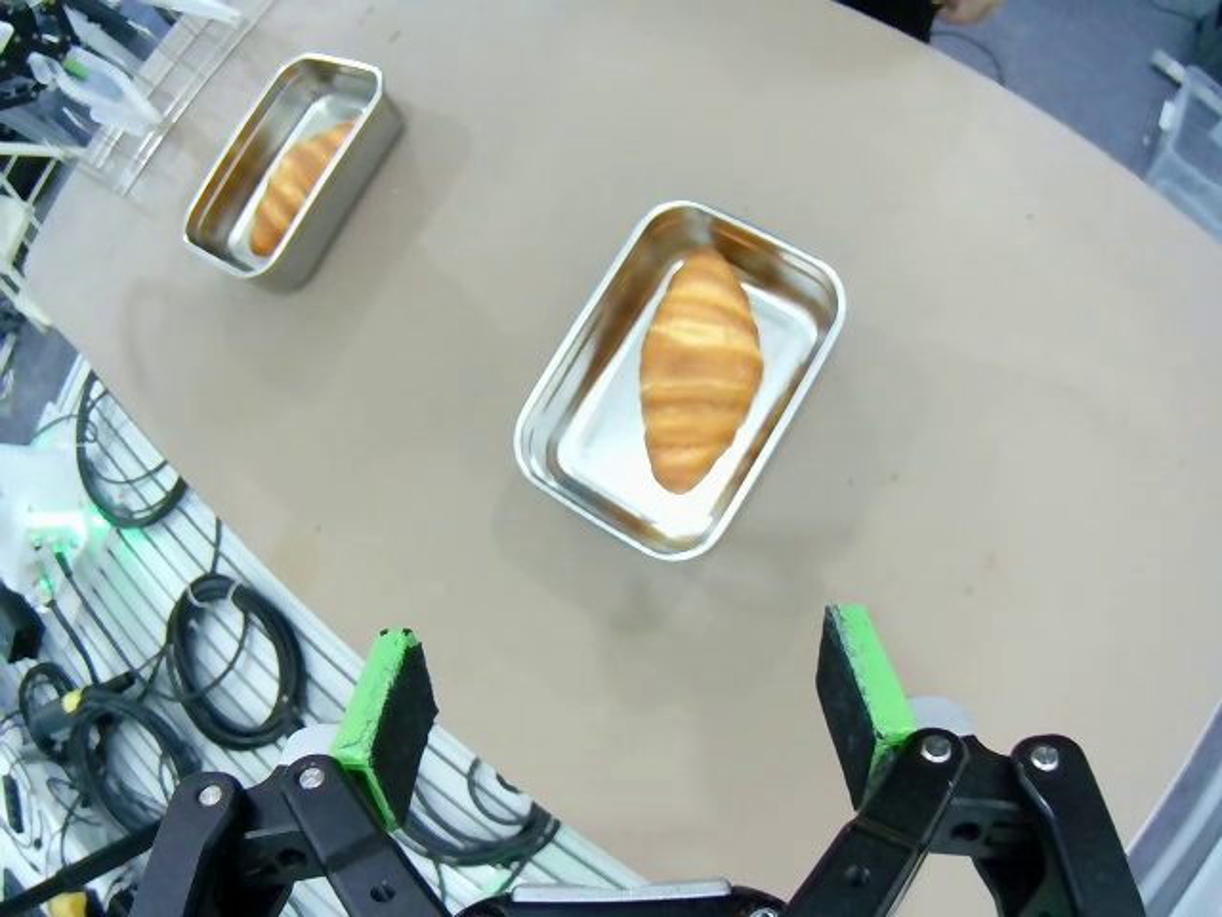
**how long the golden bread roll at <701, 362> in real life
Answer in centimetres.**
12.5 cm

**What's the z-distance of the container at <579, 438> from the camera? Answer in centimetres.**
43.0 cm

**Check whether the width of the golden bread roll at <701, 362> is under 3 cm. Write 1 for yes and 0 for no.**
0

